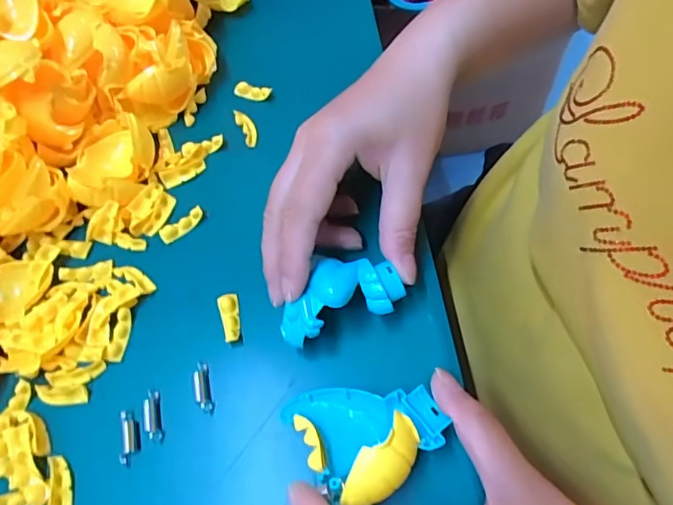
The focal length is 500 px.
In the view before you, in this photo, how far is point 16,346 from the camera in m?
0.280

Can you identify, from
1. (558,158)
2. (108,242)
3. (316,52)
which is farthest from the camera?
(316,52)

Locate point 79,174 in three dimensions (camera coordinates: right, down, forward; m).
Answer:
(-0.164, -0.050, 0.323)

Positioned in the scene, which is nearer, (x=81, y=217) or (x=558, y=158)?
(x=558, y=158)

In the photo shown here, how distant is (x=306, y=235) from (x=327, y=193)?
0.023 m

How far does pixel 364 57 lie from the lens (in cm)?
41.3

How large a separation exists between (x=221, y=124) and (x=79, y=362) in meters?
0.178

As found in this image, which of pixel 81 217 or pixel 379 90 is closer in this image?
pixel 379 90

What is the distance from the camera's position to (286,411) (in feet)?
0.837

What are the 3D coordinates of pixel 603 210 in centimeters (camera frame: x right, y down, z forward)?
(11.2, -1.8, 21.0)

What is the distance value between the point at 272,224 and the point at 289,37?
212 mm

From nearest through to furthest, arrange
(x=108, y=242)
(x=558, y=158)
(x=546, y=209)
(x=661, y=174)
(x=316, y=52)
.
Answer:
(x=661, y=174)
(x=558, y=158)
(x=546, y=209)
(x=108, y=242)
(x=316, y=52)

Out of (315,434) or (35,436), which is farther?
(35,436)

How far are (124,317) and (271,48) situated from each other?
0.779ft

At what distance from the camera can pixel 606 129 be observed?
206 millimetres

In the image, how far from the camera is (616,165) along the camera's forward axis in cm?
20.3

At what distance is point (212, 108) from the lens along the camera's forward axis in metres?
0.366

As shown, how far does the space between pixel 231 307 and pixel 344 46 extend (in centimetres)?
24.2

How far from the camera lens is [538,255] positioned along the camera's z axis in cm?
28.0

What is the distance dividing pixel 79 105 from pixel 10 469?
20.9cm

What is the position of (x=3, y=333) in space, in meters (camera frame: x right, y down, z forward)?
(-0.184, 0.045, 0.281)

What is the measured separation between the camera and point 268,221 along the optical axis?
0.889 feet

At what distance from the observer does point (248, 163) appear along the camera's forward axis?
1.127 feet
